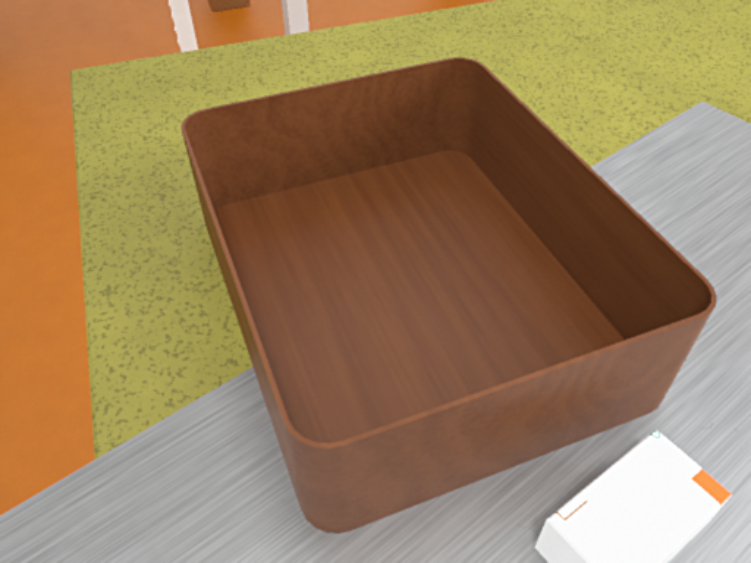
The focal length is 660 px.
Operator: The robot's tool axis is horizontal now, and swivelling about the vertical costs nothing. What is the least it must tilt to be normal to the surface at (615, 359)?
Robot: 0 deg.
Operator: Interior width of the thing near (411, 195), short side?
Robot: 165 millimetres.
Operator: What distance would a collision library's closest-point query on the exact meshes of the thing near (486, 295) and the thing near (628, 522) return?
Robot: 17 millimetres.
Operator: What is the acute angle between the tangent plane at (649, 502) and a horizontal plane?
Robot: 0 deg.
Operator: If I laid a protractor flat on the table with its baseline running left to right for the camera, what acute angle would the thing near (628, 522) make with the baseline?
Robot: 36 deg.
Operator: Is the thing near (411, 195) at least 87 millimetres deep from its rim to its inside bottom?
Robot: No.
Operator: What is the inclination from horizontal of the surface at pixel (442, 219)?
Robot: 0 deg.
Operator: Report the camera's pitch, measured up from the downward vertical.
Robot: 44 deg.
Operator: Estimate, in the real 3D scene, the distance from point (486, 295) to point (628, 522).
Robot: 133 millimetres.
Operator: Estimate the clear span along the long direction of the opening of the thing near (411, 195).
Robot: 204 millimetres.
